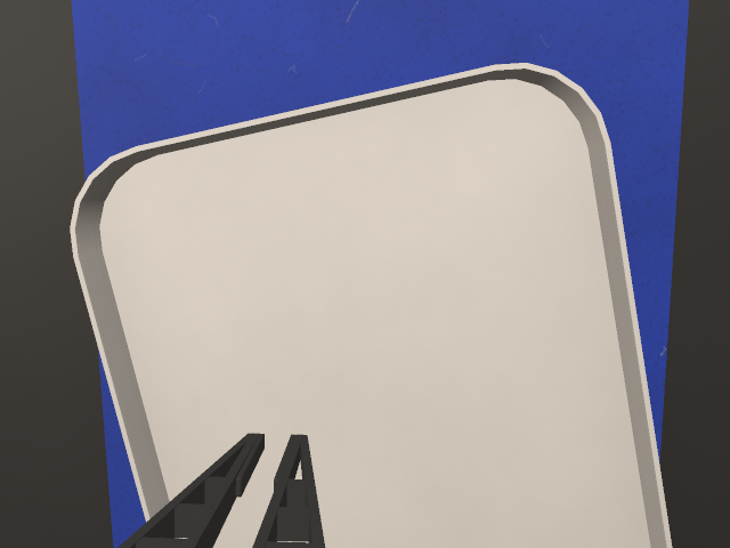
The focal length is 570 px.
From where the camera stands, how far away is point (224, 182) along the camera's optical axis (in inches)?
9.59

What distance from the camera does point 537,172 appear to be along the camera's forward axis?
0.236 metres

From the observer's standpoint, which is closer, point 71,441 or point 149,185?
point 149,185

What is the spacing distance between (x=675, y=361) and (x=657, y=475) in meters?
0.050

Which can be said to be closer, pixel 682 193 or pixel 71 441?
pixel 682 193

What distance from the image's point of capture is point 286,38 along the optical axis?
0.237 metres

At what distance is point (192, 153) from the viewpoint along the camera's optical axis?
0.796 ft

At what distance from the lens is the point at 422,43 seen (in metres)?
0.234

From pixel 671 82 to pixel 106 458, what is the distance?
0.978 ft

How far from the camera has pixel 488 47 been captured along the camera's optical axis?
233mm

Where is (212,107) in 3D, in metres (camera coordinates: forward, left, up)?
(0.243, 0.065, 0.071)

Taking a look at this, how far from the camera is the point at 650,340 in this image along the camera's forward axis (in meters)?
0.246

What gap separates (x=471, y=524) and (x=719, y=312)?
0.469 feet

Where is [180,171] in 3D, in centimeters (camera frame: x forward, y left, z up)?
(24.4, 7.9, 4.4)

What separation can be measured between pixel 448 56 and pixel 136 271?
0.534 feet

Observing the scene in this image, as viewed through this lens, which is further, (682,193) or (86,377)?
(86,377)

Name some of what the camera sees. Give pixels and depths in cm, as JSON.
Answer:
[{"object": "tray", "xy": [386, 315], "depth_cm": 24.8}]

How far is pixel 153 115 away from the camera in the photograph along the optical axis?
24.5cm
